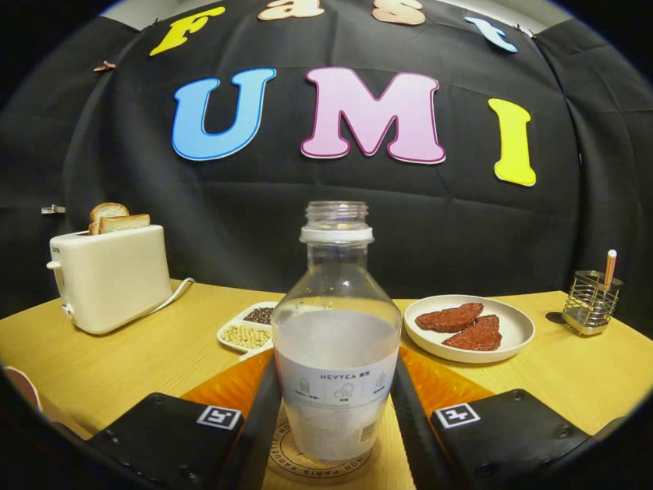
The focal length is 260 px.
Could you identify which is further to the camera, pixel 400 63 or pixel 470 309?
pixel 400 63

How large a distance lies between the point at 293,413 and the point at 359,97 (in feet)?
2.169

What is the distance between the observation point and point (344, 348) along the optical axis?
8.9 cm

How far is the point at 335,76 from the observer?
51.3 cm

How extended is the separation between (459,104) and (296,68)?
0.445 metres

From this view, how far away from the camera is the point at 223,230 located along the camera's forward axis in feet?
1.941

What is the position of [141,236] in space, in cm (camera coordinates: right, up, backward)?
(-30.2, 1.5, -33.8)

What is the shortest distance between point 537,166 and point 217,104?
0.916m

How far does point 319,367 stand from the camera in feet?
0.289

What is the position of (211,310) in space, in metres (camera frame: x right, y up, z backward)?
(-0.194, -0.125, -0.389)

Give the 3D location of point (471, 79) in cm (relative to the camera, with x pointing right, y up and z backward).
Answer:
(40.2, 54.2, -48.6)

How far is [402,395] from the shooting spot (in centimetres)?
8.9

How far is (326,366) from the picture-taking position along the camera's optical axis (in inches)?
3.45

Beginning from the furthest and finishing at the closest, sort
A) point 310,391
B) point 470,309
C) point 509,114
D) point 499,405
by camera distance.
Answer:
point 509,114 → point 470,309 → point 310,391 → point 499,405

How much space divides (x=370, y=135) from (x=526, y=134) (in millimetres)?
477

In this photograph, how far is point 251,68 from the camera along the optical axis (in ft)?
1.714

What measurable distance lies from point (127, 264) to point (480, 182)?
751 millimetres

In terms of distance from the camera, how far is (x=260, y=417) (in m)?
0.071

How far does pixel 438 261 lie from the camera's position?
1.864ft

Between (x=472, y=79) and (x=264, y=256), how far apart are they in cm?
80.3

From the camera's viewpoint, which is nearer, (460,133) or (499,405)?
(499,405)

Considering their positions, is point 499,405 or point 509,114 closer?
point 499,405

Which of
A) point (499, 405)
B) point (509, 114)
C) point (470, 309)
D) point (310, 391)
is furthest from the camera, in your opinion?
point (509, 114)
